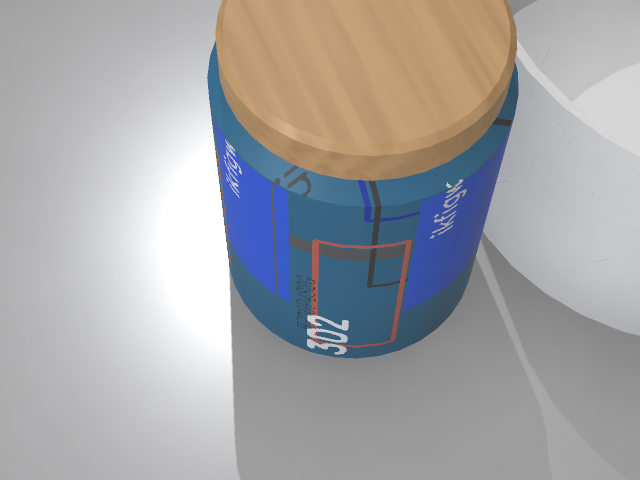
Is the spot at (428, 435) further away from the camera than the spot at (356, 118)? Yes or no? yes
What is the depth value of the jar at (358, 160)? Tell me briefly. Depth: 27.1 centimetres.
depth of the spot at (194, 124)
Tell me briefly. Around 41.8 centimetres.
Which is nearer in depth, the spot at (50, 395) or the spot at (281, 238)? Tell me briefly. The spot at (281, 238) is closest.
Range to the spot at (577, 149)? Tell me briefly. Its depth is about 31.5 centimetres.
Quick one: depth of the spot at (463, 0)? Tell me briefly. It's about 29.2 centimetres away.
